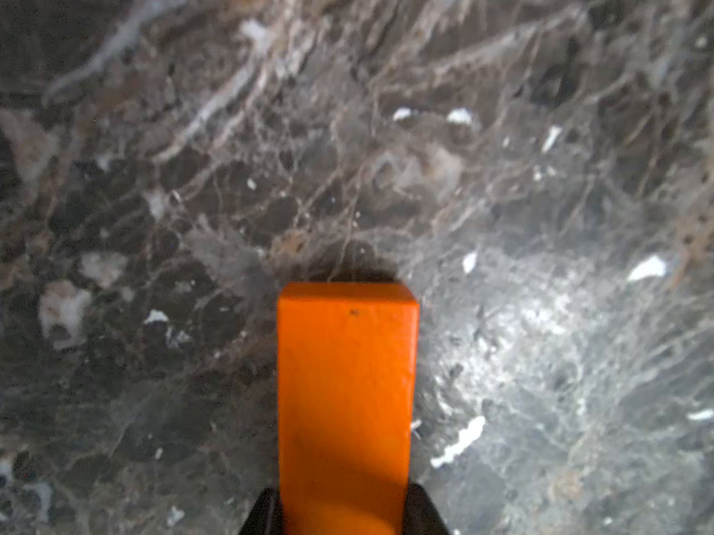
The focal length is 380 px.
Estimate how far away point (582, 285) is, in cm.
8.7
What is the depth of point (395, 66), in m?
0.08
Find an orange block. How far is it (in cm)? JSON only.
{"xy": [346, 325], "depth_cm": 7.5}
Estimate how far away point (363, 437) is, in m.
0.08
